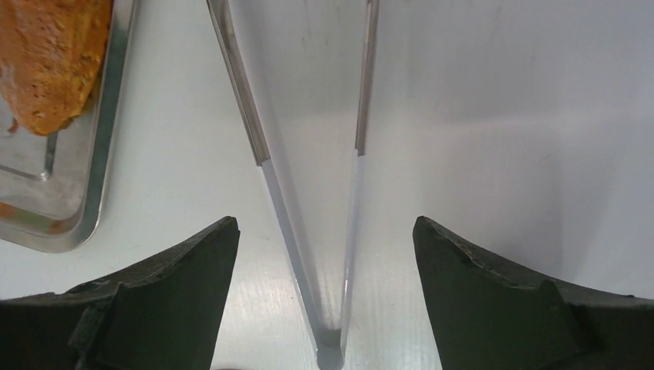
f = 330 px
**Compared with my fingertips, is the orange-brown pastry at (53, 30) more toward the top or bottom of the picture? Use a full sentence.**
The orange-brown pastry at (53, 30) is closer to the top edge than the fingertips.

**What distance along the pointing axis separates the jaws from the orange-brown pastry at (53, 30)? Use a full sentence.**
Ignoring sideways offset, the orange-brown pastry at (53, 30) is ahead of the fingertips along the gripper's pointing direction by 8.5 cm.

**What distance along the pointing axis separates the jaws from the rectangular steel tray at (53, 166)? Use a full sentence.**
Ignoring sideways offset, the rectangular steel tray at (53, 166) is ahead of the fingertips along the gripper's pointing direction by 5.9 cm.

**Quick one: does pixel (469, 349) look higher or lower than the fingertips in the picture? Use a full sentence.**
Pixel (469, 349) is lower in the picture.

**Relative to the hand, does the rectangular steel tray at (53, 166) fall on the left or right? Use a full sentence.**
Relative to the end effector, the rectangular steel tray at (53, 166) falls on the left.

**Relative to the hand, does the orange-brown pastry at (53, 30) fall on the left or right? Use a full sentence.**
Measured against the claw, the orange-brown pastry at (53, 30) lies left.

